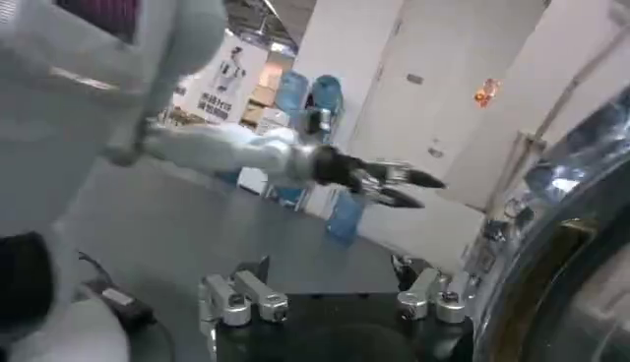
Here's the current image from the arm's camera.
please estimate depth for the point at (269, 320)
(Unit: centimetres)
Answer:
Somewhere near 13.1 centimetres.
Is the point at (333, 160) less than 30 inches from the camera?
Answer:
yes
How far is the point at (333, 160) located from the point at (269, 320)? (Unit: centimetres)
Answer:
approx 44.4 centimetres
